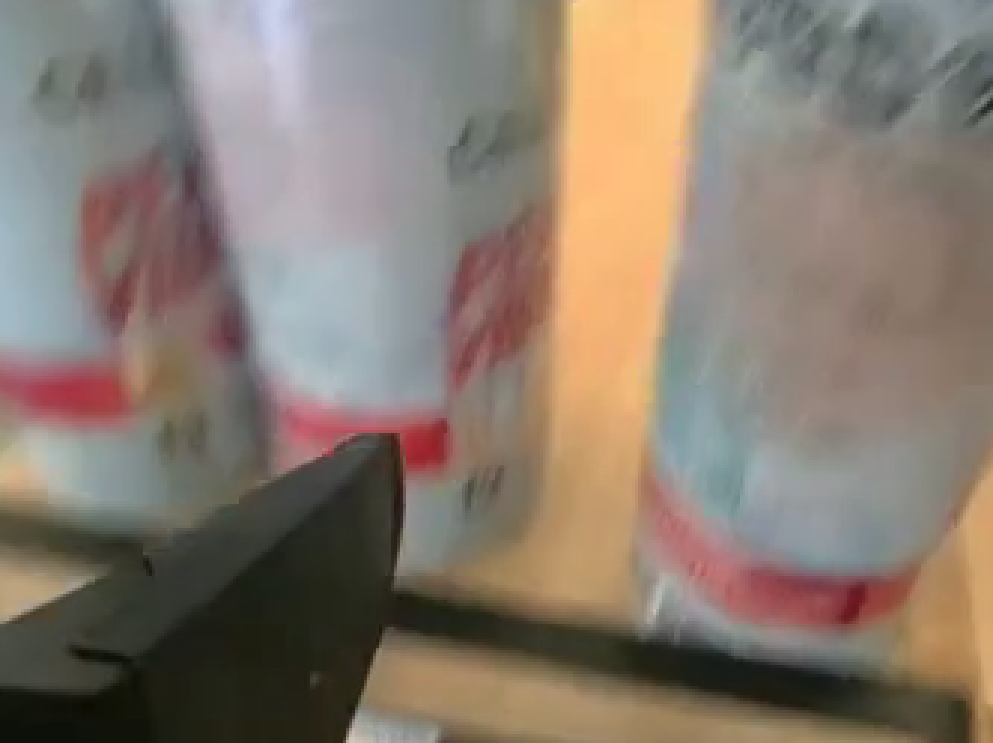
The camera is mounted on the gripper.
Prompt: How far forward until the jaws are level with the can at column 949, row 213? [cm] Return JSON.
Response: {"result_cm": 1.4}

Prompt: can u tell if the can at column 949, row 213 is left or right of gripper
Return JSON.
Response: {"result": "right"}

